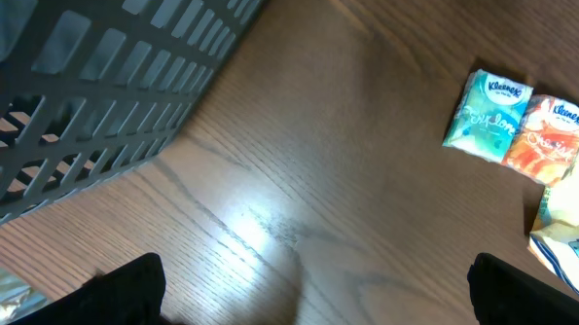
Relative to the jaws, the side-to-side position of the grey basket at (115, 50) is 10 cm left.
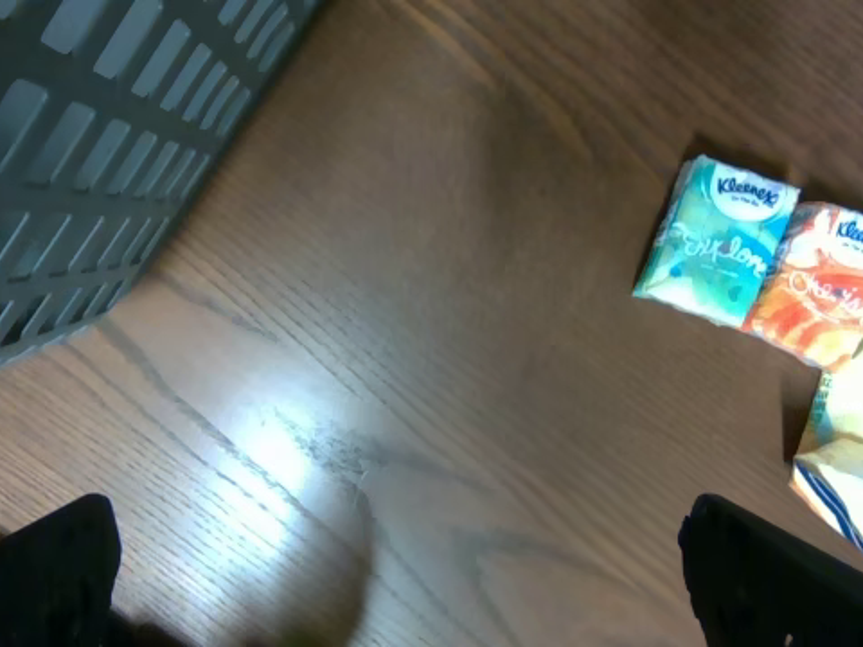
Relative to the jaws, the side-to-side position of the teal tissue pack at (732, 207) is 16 cm right.
